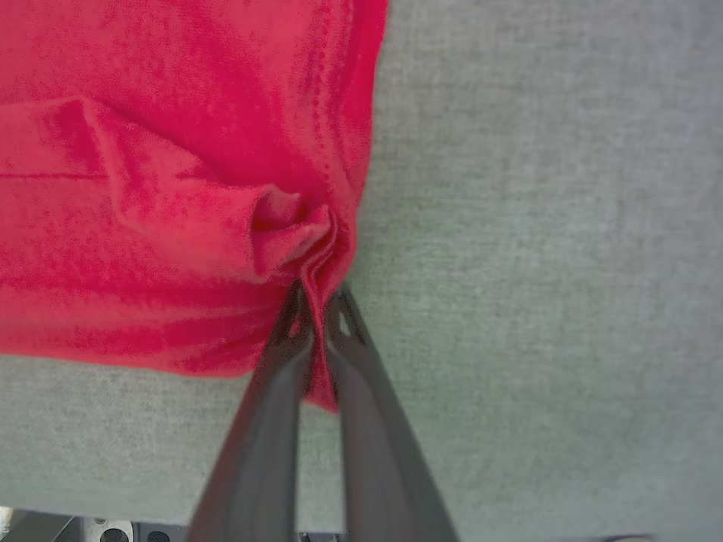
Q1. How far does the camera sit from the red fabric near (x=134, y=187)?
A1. About 8.2 centimeters

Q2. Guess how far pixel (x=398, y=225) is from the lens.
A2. About 9.6 centimeters

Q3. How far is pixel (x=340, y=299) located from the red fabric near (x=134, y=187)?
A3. About 5.7 centimeters

